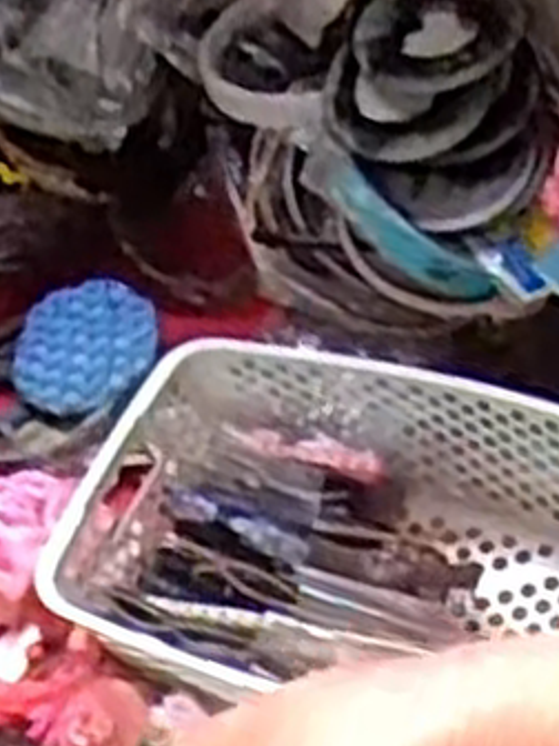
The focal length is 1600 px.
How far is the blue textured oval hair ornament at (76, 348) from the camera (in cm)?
103.6
